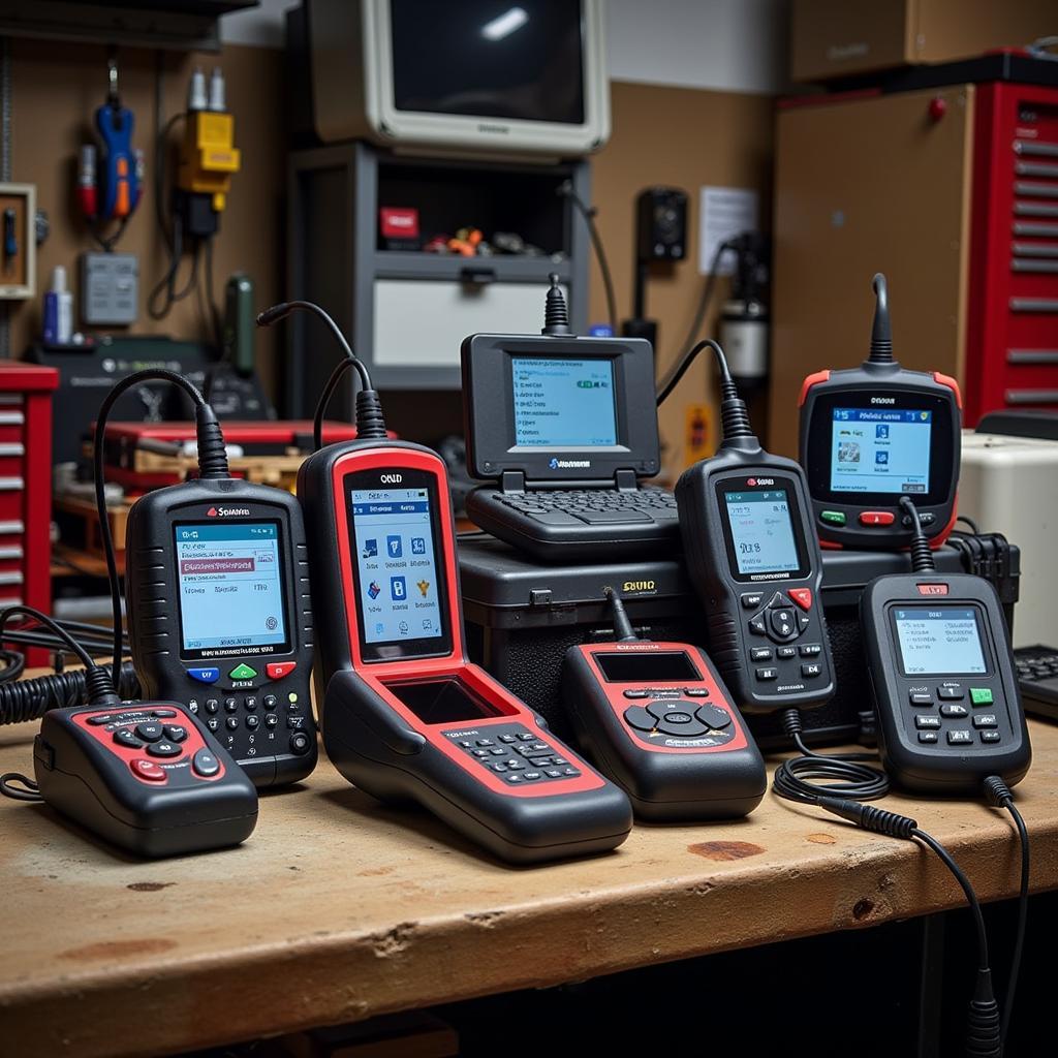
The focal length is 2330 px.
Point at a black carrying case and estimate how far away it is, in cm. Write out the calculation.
Position in the image: (668, 610)
Edge pixels: (466, 618), (1012, 626)
Span in pixels = √((1012 − 466)² + (626 − 618)²) = 546 px
Actual span ≈ 43.0 cm
Depth = focal length × actual span ÷ span in pixels = 2330 × 43.0 ÷ 546 = 183.5 cm
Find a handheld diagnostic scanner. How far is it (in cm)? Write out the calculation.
Position in the image: (428, 666)
Edge pixels: (316, 454), (535, 861)
Span in pixels = √((535 − 316)² + (861 − 454)²) = 462 px
Actual span ≈ 34.3 cm
Depth = focal length × actual span ÷ span in pixels = 2330 × 34.3 ÷ 462 = 173.0 cm
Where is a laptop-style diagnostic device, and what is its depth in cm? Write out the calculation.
Position in the image: (566, 442)
Edge pixels: (522, 335), (613, 557)
Span in pixels = √((613 − 522)² + (557 − 335)²) = 240 px
Actual span ≈ 20.0 cm
Depth = focal length × actual span ÷ span in pixels = 2330 × 20.0 ÷ 240 = 194.2 cm
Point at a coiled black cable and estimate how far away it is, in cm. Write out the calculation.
Position in the image: (826, 772)
Edge pixels: (783, 760), (888, 790)
Span in pixels = √((888 − 783)² + (790 − 760)²) = 109 px
Actual span ≈ 8.4 cm
Depth = focal length × actual span ÷ span in pixels = 2330 × 8.4 ÷ 109 = 179.6 cm
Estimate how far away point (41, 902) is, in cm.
150.9
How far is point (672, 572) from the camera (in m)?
1.855
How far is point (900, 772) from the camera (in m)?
1.768
